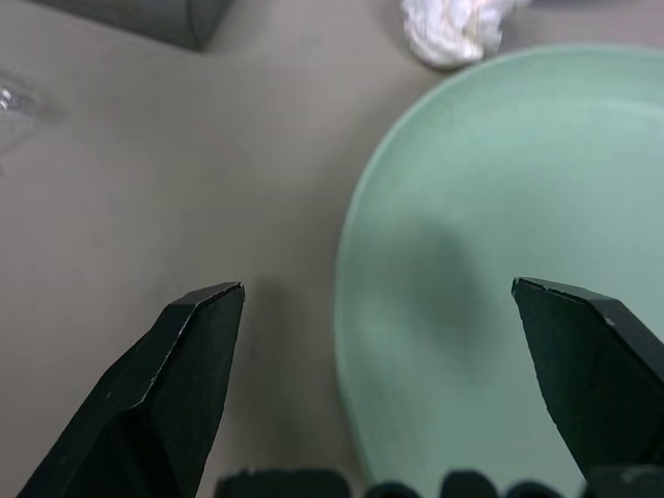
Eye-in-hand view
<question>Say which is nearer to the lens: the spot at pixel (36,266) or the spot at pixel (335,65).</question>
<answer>The spot at pixel (36,266), I think.</answer>
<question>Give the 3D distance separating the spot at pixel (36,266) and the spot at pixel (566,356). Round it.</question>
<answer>Close to 14 centimeters.</answer>
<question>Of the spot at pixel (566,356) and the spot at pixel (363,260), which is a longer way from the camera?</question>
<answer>The more distant is the spot at pixel (363,260).</answer>
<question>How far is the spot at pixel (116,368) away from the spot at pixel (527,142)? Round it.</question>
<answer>Estimated: 15 centimeters.</answer>
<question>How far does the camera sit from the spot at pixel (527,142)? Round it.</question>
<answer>Estimated at 15 centimeters.</answer>
